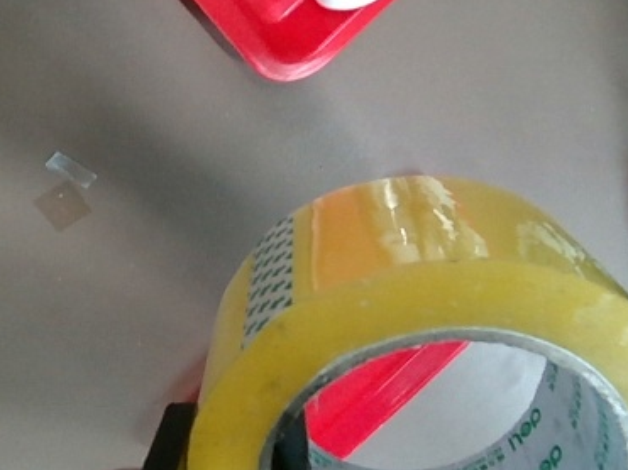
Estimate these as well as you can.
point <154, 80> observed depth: 0.351 metres
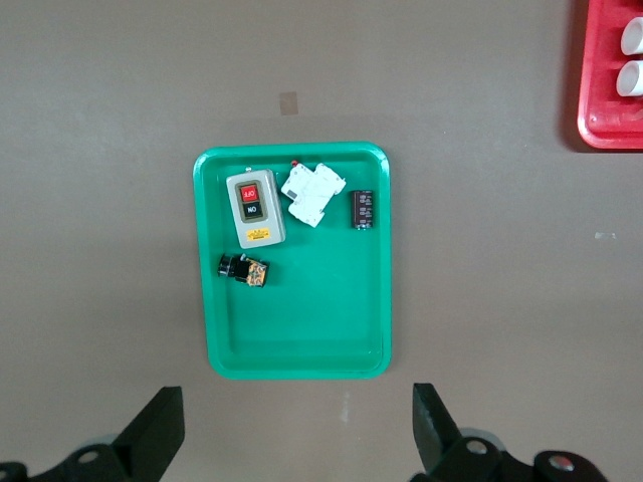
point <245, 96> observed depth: 0.527 metres
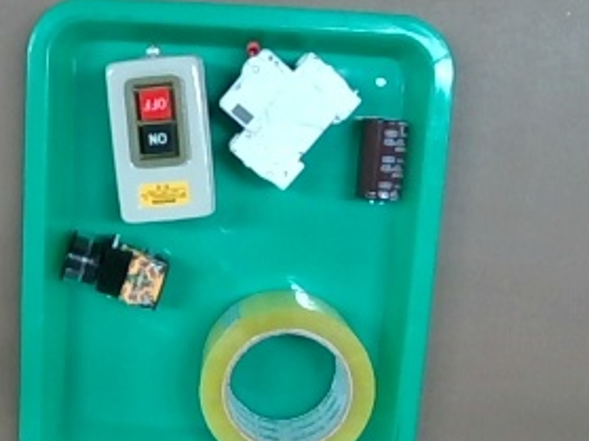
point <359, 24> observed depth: 0.514 metres
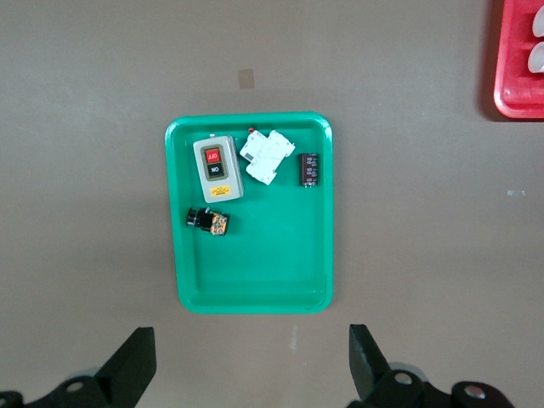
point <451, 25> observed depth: 0.490 metres
